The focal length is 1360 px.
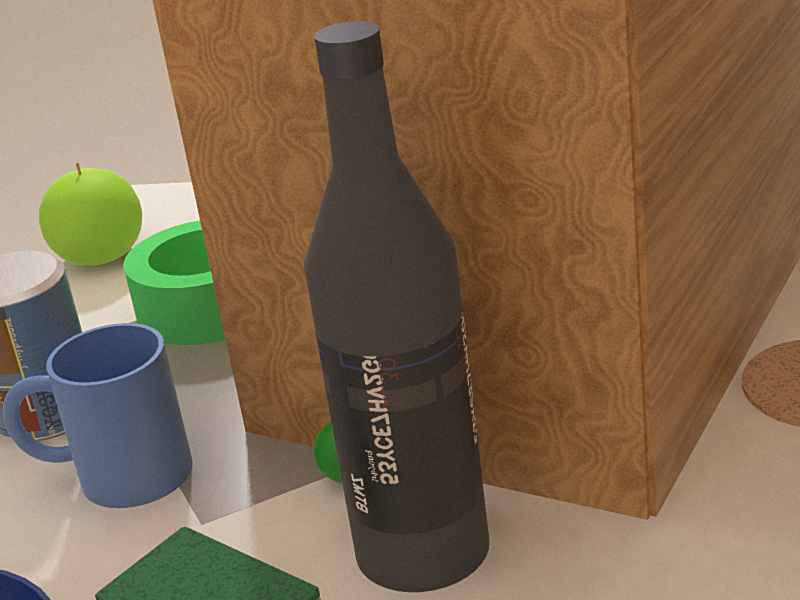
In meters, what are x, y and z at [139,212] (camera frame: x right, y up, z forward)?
(-0.215, 0.072, 1.124)

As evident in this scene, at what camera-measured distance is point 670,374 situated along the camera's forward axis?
75.0 centimetres

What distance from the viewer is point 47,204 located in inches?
43.33

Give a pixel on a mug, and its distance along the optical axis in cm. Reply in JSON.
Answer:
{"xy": [111, 416], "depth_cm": 80.0}

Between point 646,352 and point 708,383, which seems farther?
point 708,383

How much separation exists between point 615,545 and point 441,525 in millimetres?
103

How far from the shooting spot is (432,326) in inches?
26.04

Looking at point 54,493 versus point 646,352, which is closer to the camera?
point 646,352

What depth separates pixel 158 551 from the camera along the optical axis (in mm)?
744

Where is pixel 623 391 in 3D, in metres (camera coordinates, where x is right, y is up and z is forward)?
(0.119, -0.049, 0.726)

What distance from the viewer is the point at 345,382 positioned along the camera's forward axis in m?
0.678

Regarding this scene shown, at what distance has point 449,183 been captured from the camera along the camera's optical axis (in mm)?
714

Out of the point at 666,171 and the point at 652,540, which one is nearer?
the point at 666,171

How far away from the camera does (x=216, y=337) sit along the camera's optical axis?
99.7 centimetres

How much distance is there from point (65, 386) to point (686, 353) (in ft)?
1.181

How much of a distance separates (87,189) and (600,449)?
0.527 meters

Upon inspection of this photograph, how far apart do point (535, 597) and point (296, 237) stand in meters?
0.243

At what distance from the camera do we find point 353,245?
64.3cm
